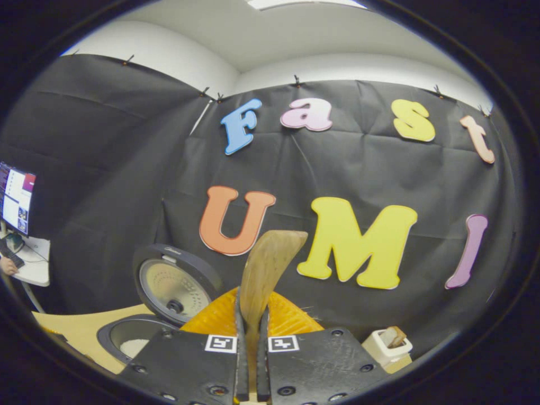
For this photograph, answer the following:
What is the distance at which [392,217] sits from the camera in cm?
49.4

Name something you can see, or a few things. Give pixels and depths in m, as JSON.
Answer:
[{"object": "spoon", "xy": [267, 264], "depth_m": 0.103}]

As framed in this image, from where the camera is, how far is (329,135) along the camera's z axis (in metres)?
0.690

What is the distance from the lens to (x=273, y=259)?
0.105m

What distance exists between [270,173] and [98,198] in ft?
2.761

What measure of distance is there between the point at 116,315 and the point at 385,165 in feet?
3.466

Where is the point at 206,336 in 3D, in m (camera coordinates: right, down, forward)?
(-0.028, 0.070, 0.060)

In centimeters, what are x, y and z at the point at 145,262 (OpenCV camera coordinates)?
(-23.8, 12.8, 28.0)

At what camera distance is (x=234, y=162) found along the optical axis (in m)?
0.856

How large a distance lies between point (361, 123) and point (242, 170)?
0.585 metres

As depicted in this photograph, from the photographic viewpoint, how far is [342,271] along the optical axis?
51.6 centimetres

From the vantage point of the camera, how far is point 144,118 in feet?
2.588

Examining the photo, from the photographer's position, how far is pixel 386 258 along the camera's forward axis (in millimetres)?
464

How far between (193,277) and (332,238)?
17.62 inches

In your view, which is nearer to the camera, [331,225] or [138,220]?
[331,225]

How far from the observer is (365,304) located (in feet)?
1.450

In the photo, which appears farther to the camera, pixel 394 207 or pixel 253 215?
pixel 253 215

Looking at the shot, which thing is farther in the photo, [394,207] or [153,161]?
[153,161]
